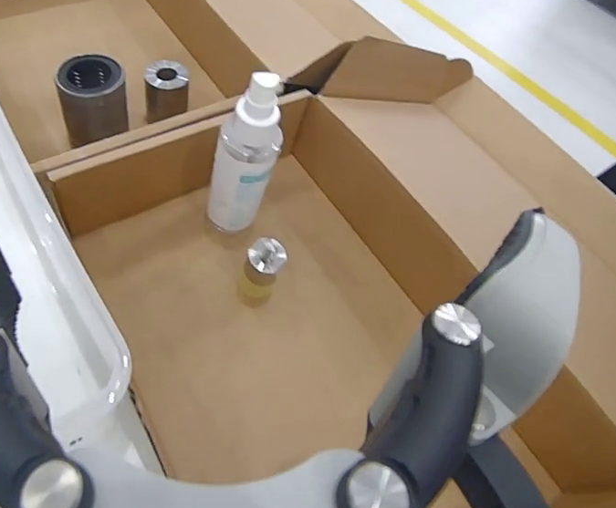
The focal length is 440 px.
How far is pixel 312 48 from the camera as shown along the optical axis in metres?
0.440

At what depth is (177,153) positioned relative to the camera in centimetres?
30.2

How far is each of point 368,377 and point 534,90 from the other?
1.772 m

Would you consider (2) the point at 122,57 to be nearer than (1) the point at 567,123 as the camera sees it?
Yes

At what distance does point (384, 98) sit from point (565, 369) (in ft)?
0.865

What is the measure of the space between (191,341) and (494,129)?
38.9cm

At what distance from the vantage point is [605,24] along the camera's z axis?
2.297 m

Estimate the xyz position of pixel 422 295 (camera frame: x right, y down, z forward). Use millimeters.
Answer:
(83, 31, 347)

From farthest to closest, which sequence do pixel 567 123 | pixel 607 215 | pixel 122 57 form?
pixel 567 123 → pixel 607 215 → pixel 122 57

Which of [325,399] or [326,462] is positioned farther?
[325,399]

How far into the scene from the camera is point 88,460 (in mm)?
61

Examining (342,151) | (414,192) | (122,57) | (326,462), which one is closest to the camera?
(326,462)

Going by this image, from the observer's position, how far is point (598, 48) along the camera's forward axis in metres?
2.100

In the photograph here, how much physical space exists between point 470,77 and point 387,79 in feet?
0.512

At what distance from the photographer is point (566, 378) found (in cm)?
28.7

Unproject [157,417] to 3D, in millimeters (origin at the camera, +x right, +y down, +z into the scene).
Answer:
(-92, 100, 266)

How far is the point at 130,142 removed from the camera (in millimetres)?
280

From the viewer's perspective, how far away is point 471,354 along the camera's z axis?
0.086 metres

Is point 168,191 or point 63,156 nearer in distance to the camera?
point 63,156

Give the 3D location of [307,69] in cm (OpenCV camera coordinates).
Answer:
(-0.1, -14.9, 34.4)

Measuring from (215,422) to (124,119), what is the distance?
0.233 metres

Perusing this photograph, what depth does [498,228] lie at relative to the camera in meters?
0.361

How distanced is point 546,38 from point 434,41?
0.671 metres
